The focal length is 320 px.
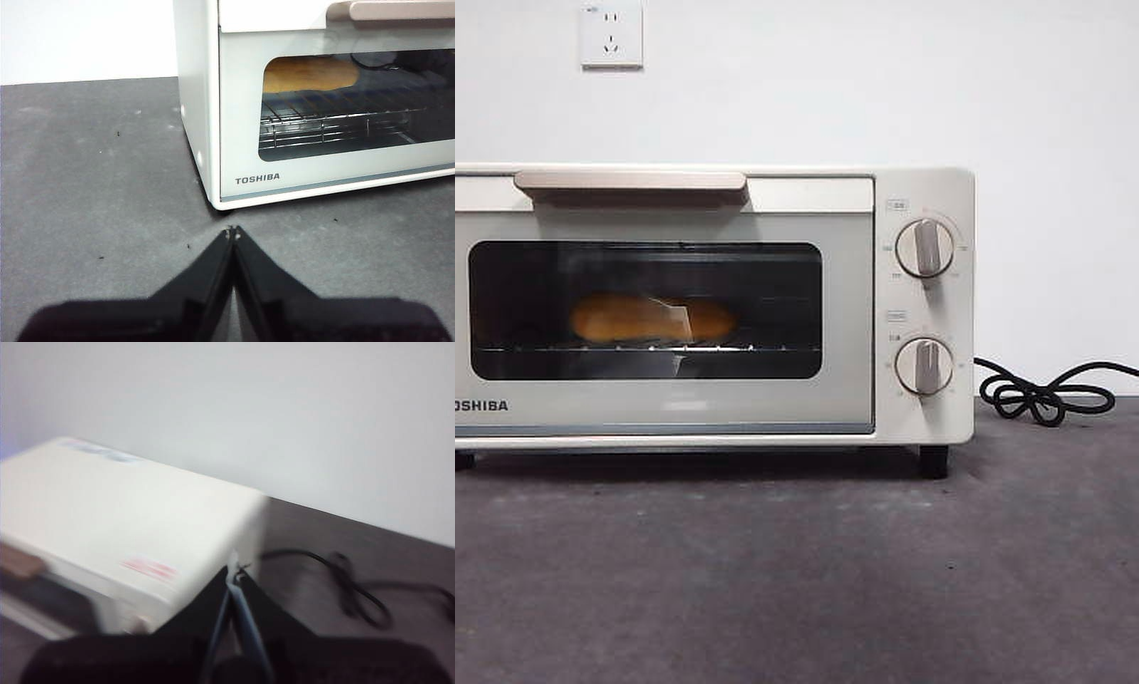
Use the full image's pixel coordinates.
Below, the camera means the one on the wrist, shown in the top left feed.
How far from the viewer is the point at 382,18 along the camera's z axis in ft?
0.653

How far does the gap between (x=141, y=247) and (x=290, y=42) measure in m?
0.205

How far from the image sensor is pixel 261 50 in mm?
220

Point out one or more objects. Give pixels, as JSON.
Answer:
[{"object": "corn", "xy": [310, 74]}]

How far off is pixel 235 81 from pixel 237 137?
0.045 m

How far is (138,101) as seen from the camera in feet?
1.877

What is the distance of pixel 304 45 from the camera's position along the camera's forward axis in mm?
226

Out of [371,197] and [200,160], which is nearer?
[200,160]

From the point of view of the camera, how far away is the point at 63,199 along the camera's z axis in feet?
1.105

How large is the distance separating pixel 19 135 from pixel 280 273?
0.486 m

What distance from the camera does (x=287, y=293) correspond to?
8.0 centimetres

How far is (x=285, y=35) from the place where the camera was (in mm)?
219

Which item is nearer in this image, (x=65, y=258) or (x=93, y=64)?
(x=65, y=258)

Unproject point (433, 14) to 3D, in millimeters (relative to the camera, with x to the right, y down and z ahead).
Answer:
(127, -100, 205)

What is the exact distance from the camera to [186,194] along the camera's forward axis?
1.142 feet

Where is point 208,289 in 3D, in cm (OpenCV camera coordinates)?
(-0.6, 3.0, 8.2)

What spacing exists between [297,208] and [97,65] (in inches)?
20.75

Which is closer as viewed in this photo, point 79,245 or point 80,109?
point 79,245
